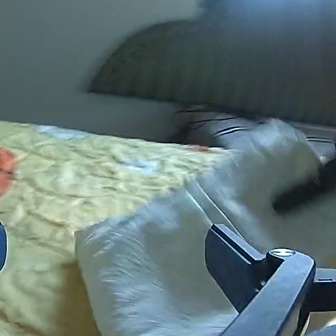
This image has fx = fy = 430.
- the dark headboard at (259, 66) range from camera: 1.69 meters.
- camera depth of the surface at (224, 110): 1.70 meters.
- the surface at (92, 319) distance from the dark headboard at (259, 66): 1.53 meters.
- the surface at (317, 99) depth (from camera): 1.81 meters.
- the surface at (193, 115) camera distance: 1.56 meters.
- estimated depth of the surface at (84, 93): 1.58 meters.
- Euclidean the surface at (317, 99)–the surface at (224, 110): 0.46 meters.
